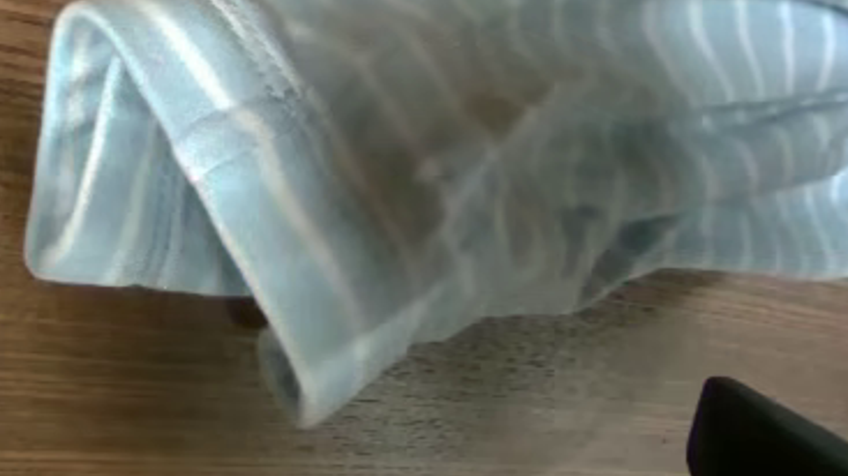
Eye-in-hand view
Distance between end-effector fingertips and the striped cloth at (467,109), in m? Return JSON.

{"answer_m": 0.074}

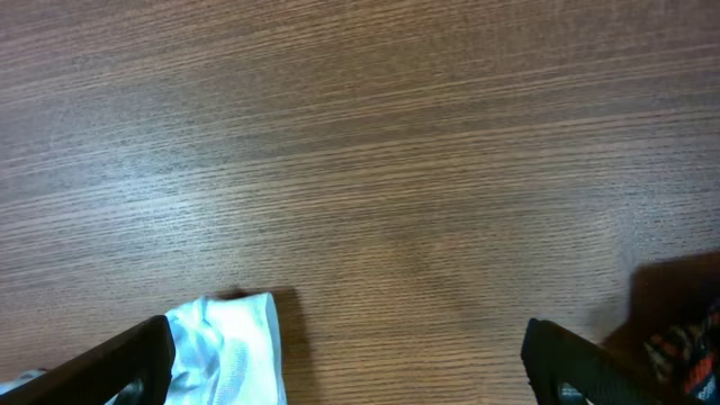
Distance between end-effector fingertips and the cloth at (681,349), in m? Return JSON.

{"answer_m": 0.157}

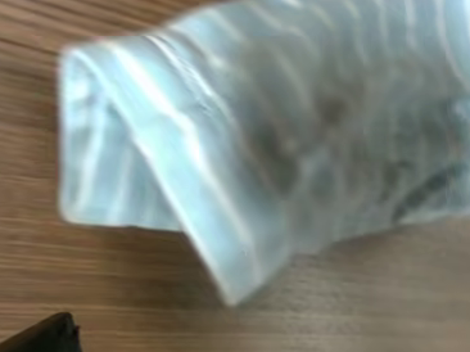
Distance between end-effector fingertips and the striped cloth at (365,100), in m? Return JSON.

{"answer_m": 0.083}

